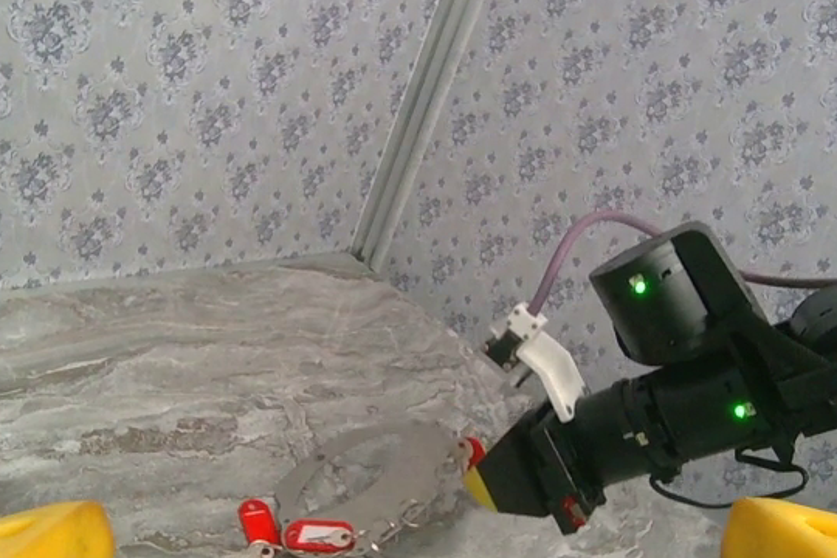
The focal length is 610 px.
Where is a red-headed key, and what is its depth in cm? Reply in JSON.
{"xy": [307, 535], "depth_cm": 39.3}
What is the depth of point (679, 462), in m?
0.347
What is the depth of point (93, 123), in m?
0.560
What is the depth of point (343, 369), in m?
0.640
